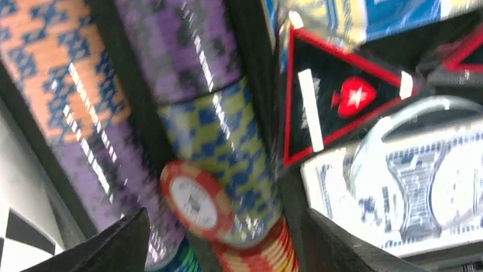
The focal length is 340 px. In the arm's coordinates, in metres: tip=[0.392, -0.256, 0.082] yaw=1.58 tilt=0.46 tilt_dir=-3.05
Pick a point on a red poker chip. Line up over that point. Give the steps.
Red poker chip: at (195, 195)
Going straight down, the gripper lands at: (224, 215)
Error right in the picture ≈ -0.012 m
Error up in the picture ≈ 0.011 m
Picture right, in the arm's axes = (cos(yaw), sin(yaw)) = (cos(1.58), sin(1.58)) = (-0.009, 1.000)
Picture up, in the arm's axes = (-sin(yaw), cos(yaw)) = (-1.000, -0.009)
Move = error right × picture right + error up × picture up = -0.012 × (-0.009, 1.000) + 0.011 × (-1.000, -0.009) = (-0.011, -0.012) m
Goal = tip + move = (0.392, -0.256) + (-0.011, -0.012) = (0.381, -0.268) m
Length of the move = √((-0.011)² + (-0.012)²) = 0.016 m
Already lined up (within 0.02 m)? 0.016 < 0.02, so yes
